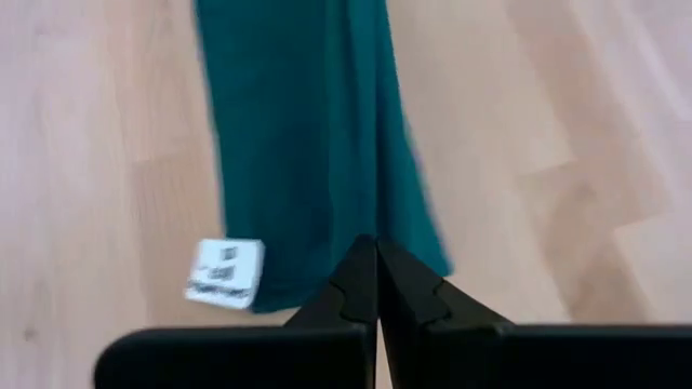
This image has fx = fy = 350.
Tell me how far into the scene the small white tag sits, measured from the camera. 203 millimeters
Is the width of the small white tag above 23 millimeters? yes
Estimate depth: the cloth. 221 millimeters
